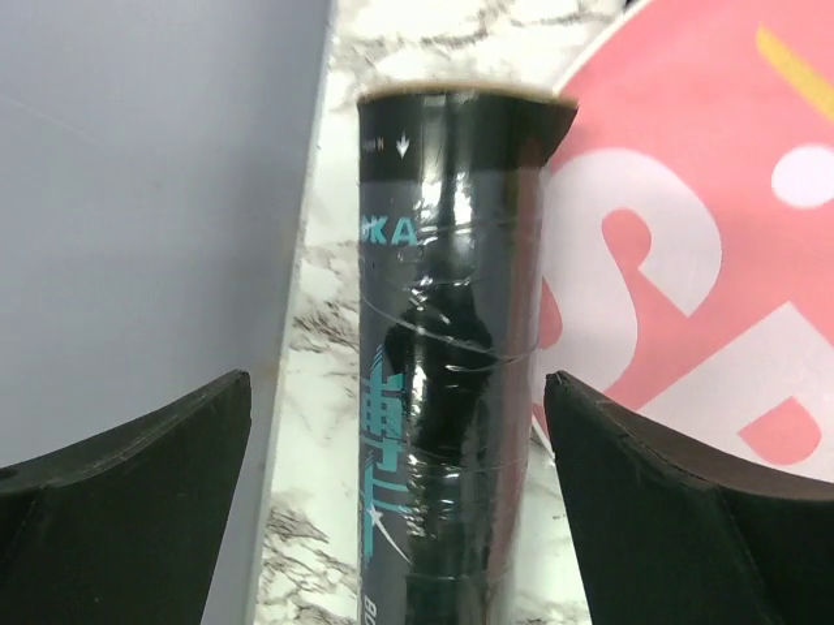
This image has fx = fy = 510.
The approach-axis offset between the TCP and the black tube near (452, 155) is 0.040 m.
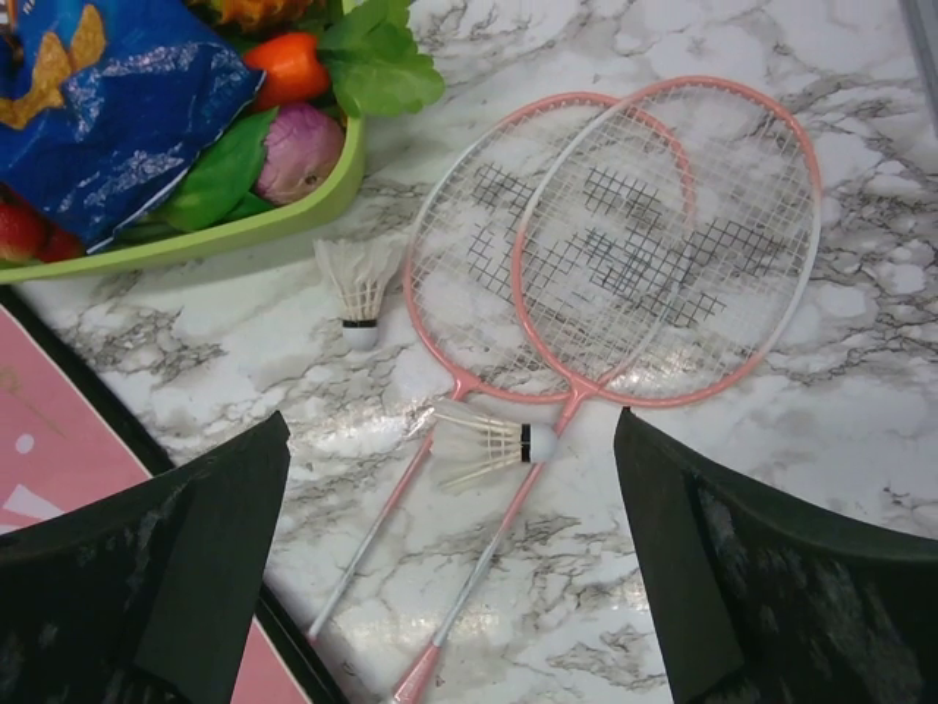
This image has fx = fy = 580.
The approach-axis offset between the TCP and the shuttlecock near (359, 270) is 0.231 m.
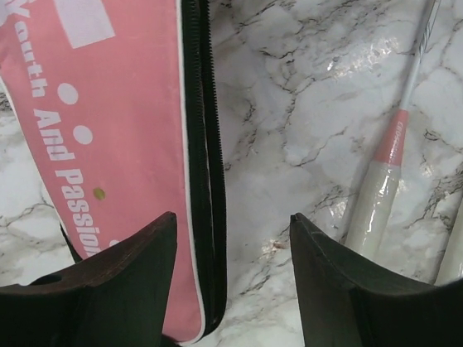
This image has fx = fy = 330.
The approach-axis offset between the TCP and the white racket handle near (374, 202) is 0.066 m.
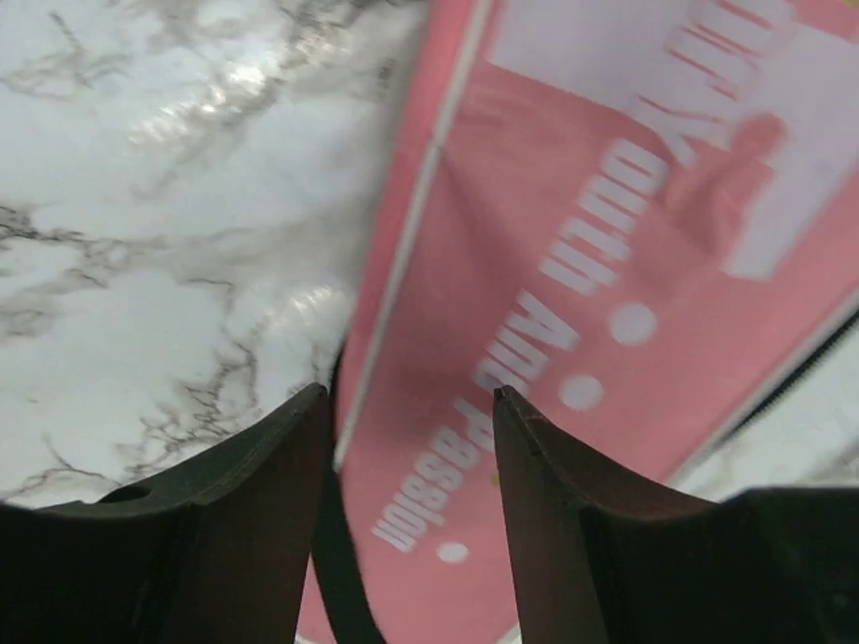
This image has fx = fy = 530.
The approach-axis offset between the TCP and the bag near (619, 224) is 0.036 m.
